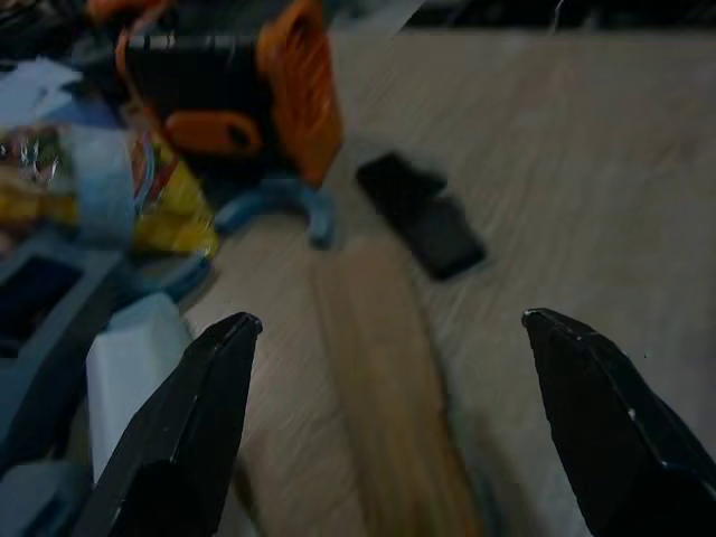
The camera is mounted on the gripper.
Pixel (x=587, y=474) appears at a camera distance of 8.0 cm.
The distance from the camera to pixel (x=148, y=467) is 6.2 cm.
Pixel (x=293, y=401) lies at roughly 16.9 cm from the camera.
The camera sees pixel (x=389, y=510) at a depth of 13.5 cm.
Of pixel (x=82, y=454) and pixel (x=553, y=327), the one in front from the camera's view is pixel (x=553, y=327).
